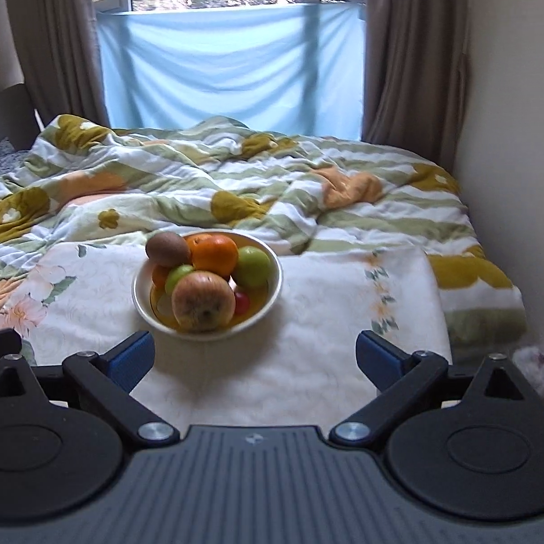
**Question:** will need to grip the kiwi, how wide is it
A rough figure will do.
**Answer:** Around 5 centimeters, I'd say.

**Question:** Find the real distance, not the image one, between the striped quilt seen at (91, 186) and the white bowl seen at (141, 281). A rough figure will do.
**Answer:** About 70 centimeters apart.

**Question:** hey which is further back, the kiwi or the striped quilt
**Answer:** The striped quilt is further away.

